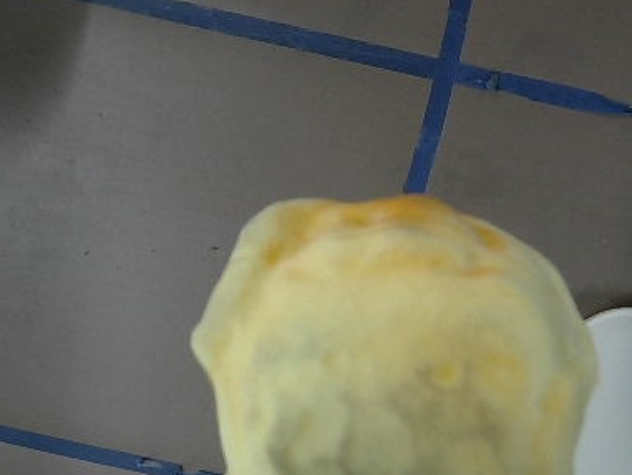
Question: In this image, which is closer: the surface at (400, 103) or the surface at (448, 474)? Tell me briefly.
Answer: the surface at (448, 474)

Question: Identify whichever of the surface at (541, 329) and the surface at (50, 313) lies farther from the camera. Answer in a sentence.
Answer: It would be the surface at (50, 313).

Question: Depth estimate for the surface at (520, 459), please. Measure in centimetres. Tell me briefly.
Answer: Maybe 13.3 cm.

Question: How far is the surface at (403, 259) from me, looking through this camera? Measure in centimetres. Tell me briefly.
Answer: Estimated at 14.1 cm.

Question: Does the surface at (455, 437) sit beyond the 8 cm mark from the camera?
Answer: yes

